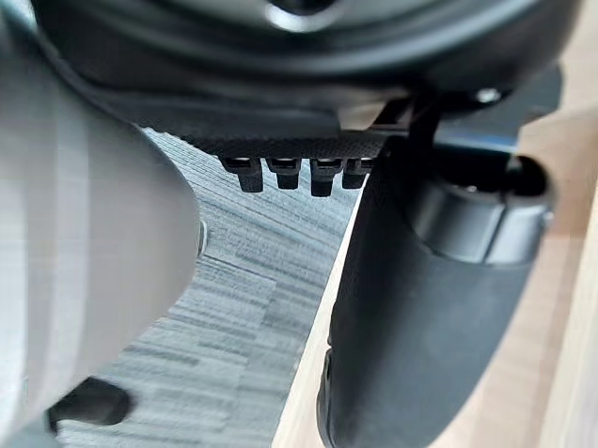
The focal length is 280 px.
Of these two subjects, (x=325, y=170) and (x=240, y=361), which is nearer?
(x=325, y=170)

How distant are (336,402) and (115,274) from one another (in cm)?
10.3

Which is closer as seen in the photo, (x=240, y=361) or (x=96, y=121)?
(x=96, y=121)

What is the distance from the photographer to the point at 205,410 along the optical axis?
55.7 centimetres

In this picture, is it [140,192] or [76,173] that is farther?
[140,192]

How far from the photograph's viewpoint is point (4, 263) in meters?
0.079

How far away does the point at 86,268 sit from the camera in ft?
0.344

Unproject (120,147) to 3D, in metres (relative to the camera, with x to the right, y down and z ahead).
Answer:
(-0.072, -0.031, 0.119)

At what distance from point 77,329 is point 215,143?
3.44 inches

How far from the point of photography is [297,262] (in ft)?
2.105

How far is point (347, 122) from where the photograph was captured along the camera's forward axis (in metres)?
0.057

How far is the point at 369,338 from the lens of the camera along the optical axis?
0.053 metres

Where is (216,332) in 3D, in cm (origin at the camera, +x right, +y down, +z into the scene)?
(-16.7, 22.1, 57.0)

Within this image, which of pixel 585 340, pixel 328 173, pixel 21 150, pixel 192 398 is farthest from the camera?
pixel 192 398

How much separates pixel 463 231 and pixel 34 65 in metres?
0.117

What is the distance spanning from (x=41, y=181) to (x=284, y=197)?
0.552 metres

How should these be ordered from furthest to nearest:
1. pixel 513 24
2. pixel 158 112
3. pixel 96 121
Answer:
pixel 96 121
pixel 158 112
pixel 513 24

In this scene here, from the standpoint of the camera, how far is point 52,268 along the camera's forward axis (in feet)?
0.303

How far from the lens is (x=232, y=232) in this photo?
1.933ft

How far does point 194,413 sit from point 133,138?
606 mm

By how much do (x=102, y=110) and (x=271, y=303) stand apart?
0.551 metres

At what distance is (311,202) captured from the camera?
2.165 feet

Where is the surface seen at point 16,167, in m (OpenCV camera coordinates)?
(-0.078, -0.015, 0.081)
